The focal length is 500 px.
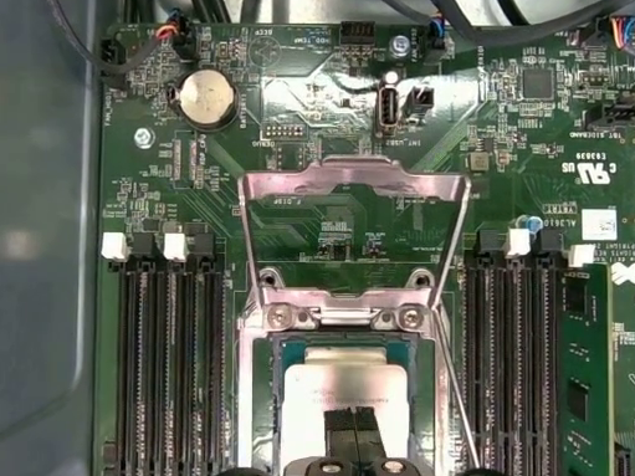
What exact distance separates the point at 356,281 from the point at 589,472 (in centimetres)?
9.6

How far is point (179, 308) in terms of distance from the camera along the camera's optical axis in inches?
6.96

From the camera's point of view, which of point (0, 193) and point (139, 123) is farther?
point (139, 123)

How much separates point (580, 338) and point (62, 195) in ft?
0.58

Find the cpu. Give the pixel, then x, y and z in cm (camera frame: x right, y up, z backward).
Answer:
(326, 388), at (0.3, -5.2, -17.0)

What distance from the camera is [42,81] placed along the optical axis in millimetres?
149

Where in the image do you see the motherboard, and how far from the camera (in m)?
(302,111), 0.182 m

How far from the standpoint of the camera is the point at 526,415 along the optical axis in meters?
0.17

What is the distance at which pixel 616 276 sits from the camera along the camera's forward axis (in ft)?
0.59

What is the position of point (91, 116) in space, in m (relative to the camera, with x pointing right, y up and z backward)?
(-0.082, 0.044, -0.177)

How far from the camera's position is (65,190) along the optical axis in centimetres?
16.3

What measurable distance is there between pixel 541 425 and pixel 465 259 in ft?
0.21

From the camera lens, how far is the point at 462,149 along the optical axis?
0.18m

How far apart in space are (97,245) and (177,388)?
59 millimetres

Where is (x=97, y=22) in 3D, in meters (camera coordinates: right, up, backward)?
(-0.081, 0.079, -0.179)

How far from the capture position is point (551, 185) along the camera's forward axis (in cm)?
18.1

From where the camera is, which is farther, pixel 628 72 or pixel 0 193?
pixel 628 72

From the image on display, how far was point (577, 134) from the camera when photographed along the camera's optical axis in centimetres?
18.1

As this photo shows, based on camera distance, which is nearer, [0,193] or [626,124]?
[0,193]
